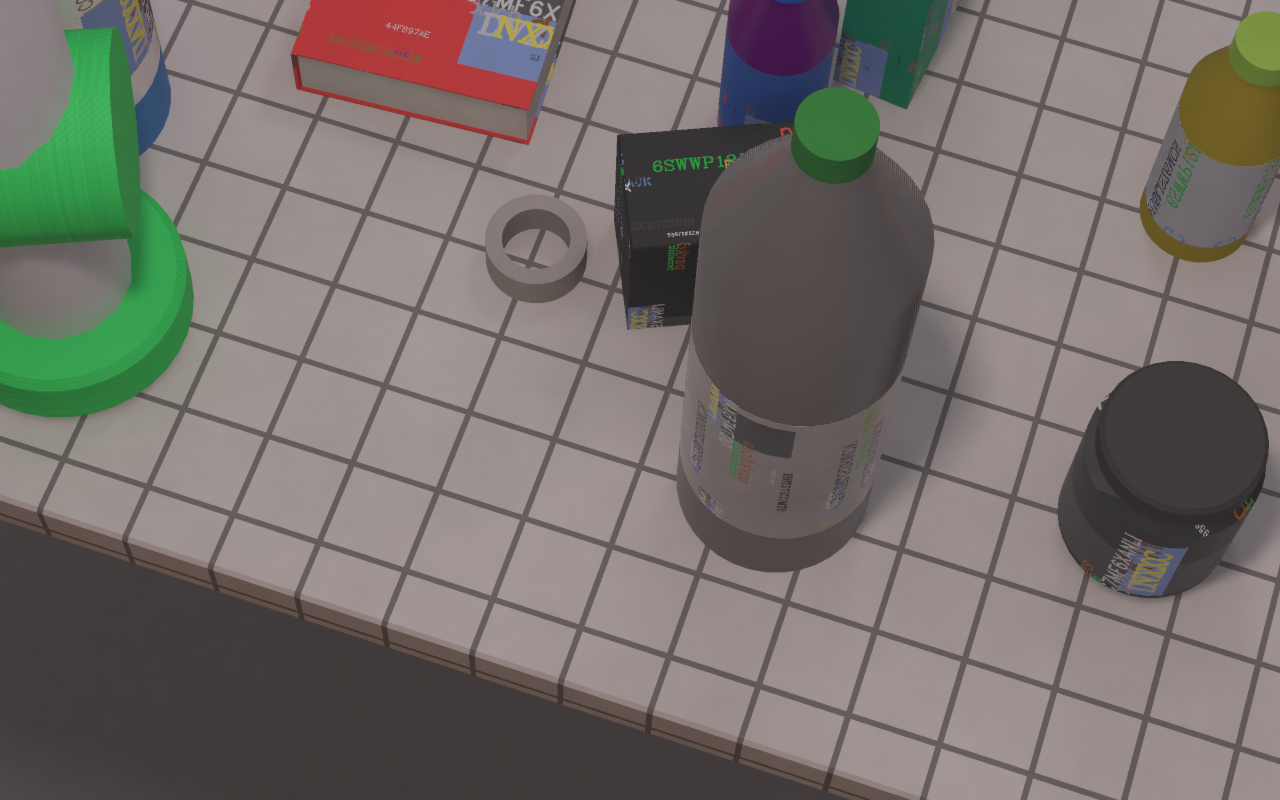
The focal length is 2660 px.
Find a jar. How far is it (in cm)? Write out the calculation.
Location: (1163, 479)
Endpoints: (1082, 438), (1244, 519)
Size in pixels = sqrt((1244 - 1082)**2 + (519 - 438)**2) = 181 px
Real size ~ 7.6 cm
Depth = focal length * real size / size in pixels = 2660 * 7.6 / 181 = 111.7 cm
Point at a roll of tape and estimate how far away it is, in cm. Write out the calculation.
Location: (528, 219)
Endpoints: (536, 194), (536, 302)
Size in pixels = 302 - 194 = 108 px
Real size ~ 5.2 cm
Depth = focal length * real size / size in pixels = 2660 * 5.2 / 108 = 128.1 cm
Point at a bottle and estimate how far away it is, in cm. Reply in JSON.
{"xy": [1219, 148], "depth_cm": 117.8}
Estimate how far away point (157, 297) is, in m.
1.204
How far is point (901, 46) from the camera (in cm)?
125.4
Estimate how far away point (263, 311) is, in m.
1.241
